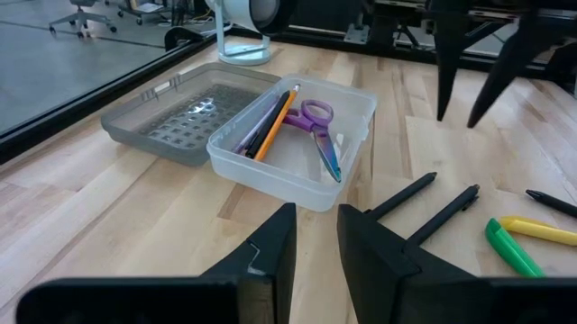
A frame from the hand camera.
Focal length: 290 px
**If the image were rotated by 180 degrees, would the purple-handled scissors at [301, 117] lie to the left or right of the dark pen at [562, 206]?**
right

**In the camera image, the lilac pen at [243, 142] is absent from which side of the dark pen at [562, 206]: right or left?**
right

**From the wrist camera's view, if the gripper slides right, is it moving away from or toward the lilac pen at [243, 142]?**
away from

